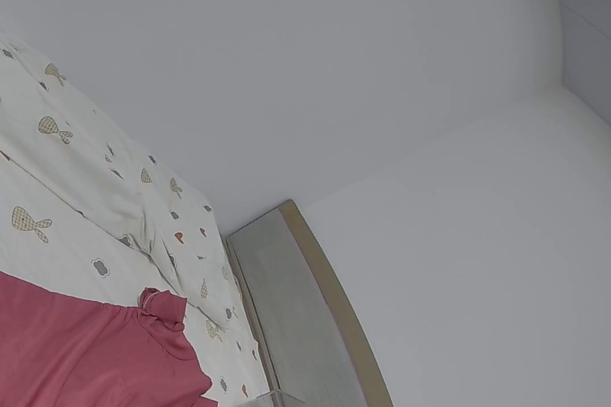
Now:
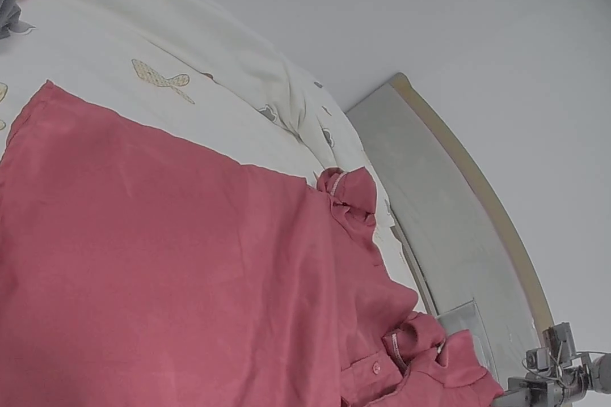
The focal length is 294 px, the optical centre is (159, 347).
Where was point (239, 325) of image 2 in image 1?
[1, 381]
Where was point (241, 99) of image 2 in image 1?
[104, 230]
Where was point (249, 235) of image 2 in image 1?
[29, 337]
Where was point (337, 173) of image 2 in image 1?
[151, 293]
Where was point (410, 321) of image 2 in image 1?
[182, 401]
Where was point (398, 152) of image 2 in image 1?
[272, 266]
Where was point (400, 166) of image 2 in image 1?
[271, 279]
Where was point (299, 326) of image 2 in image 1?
[42, 388]
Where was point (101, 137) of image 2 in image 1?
out of view
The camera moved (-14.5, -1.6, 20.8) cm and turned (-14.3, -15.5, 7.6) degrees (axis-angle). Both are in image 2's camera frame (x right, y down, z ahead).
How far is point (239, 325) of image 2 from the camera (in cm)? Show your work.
Match in image 1: (1, 381)
Lens distortion: too large to triangulate
Depth ≈ 17.2 cm
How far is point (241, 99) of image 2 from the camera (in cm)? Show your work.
Match in image 1: (104, 230)
Lens distortion: too large to triangulate
Depth ≈ 39.4 cm
